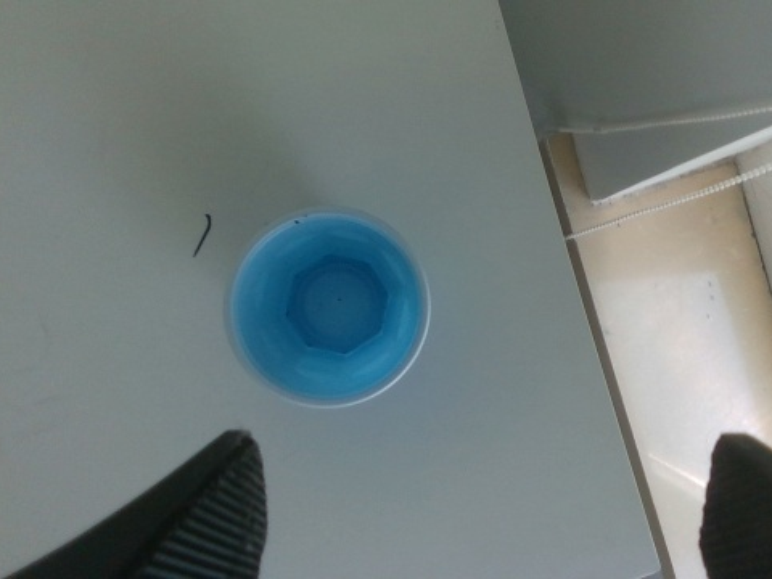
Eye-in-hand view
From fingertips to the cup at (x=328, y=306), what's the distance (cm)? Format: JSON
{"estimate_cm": 22.8}
